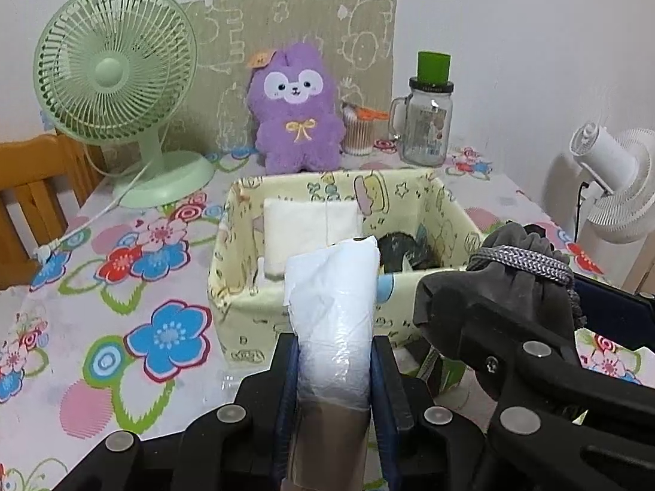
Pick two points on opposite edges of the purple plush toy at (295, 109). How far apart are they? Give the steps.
Physical size ≈ 12.6 cm
Endpoints: (256, 118), (335, 102)
Apparent size = √((335 − 256)² + (118 − 102)²) = 81 px
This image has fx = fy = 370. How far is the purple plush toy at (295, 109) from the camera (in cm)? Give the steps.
Depth = focal length × physical size ÷ apparent size = 370 × 12.6 ÷ 81 = 57.6 cm
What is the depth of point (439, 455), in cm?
6.6
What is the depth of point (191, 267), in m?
0.389
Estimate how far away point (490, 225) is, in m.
0.451
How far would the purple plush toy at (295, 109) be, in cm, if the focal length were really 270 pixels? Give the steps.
Depth = focal length × physical size ÷ apparent size = 270 × 12.6 ÷ 81 = 42.0 cm
